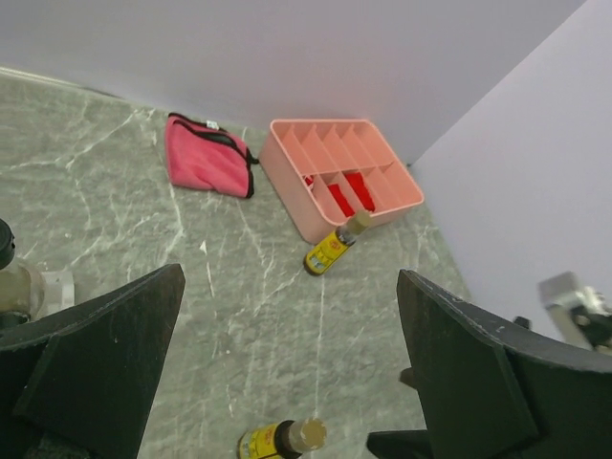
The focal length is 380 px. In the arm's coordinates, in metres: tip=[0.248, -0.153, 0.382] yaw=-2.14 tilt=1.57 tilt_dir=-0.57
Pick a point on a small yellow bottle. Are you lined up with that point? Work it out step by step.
Small yellow bottle: pixel (332, 248)
Going straight down, the gripper lands at: (127, 435)
Error right in the picture: about 0.213 m
Error up in the picture: about 0.273 m
Picture right, in the arm's axes = (cos(yaw), sin(yaw)) = (cos(-2.14), sin(-2.14)) = (-0.539, -0.842)
Picture up, in the arm's axes = (-sin(yaw), cos(yaw)) = (0.842, -0.539)
Move = error right * picture right + error up * picture up = 0.213 * (-0.539, -0.842) + 0.273 * (0.842, -0.539) = (0.115, -0.326) m
Goal = tip + move = (0.248, -0.153) + (0.115, -0.326) = (0.363, -0.479) m
Length of the move = sqrt(0.115^2 + (-0.326)^2) = 0.346 m
Lined up (within 0.02 m)? 0.346 >= 0.02, so no
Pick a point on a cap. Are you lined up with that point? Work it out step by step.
Cap: pixel (360, 222)
Going straight down, the gripper lands at: (127, 435)
Error right in the picture: about 0.215 m
Error up in the picture: about 0.276 m
Picture right, in the arm's axes = (cos(yaw), sin(yaw)) = (cos(-2.14), sin(-2.14)) = (-0.539, -0.842)
Picture up, in the arm's axes = (-sin(yaw), cos(yaw)) = (0.842, -0.539)
Move = error right * picture right + error up * picture up = 0.215 * (-0.539, -0.842) + 0.276 * (0.842, -0.539) = (0.117, -0.330) m
Goal = tip + move = (0.248, -0.153) + (0.117, -0.330) = (0.365, -0.483) m
Length of the move = sqrt(0.117^2 + (-0.330)^2) = 0.350 m
Lined up (within 0.02 m)? 0.350 >= 0.02, so no
